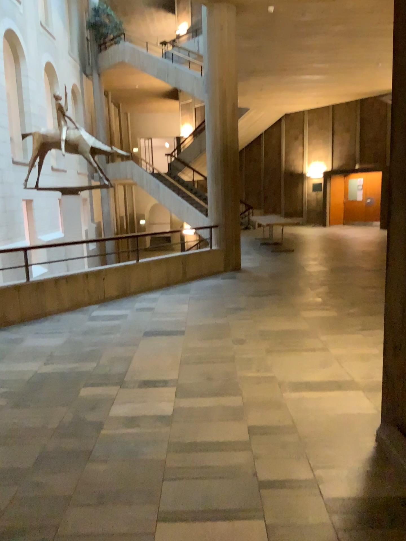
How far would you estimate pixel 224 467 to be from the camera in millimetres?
2488

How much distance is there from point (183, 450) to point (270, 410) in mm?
747

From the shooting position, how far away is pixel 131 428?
2941 millimetres

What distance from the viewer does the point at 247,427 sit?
291 cm

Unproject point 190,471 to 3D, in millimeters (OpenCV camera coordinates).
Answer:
(-74, 1108, 2463)

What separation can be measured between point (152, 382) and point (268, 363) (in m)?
1.05

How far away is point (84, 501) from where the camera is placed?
2.26 meters

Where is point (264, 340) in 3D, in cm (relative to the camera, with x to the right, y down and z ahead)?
(62, 73, 460)

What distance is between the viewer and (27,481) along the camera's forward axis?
7.93 feet

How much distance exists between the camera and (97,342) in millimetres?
4676

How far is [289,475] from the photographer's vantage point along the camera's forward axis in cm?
241

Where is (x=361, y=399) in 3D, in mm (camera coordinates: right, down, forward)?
(1136, 941, 3242)

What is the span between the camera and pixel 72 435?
288 cm

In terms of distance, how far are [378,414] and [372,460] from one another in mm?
516

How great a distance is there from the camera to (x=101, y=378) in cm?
376

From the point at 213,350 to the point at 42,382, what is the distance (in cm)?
157
